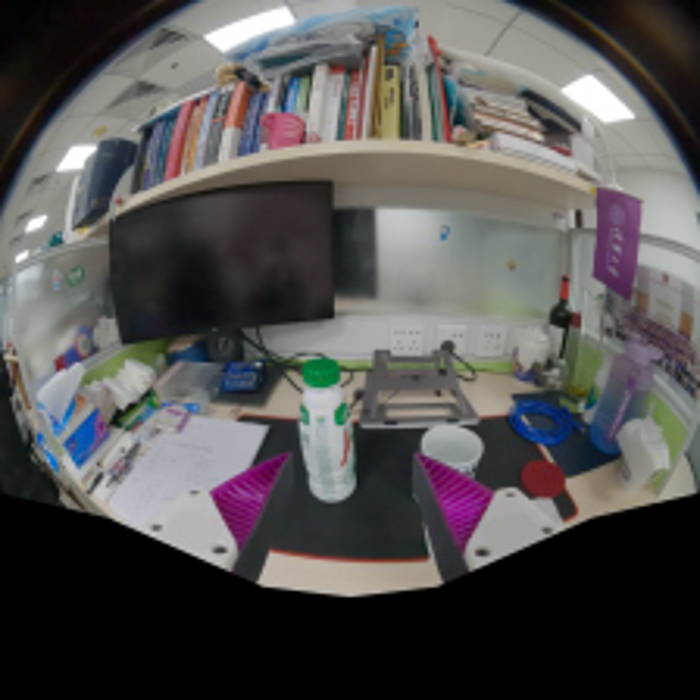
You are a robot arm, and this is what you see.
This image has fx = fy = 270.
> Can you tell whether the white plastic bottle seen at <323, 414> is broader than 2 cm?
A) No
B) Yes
B
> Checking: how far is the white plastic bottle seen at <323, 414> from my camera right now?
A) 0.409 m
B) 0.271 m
B
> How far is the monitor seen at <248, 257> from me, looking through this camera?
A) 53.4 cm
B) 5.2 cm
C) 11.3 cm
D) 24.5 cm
A
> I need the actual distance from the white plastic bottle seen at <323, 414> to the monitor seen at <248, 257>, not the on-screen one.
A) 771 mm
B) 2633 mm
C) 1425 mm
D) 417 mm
D
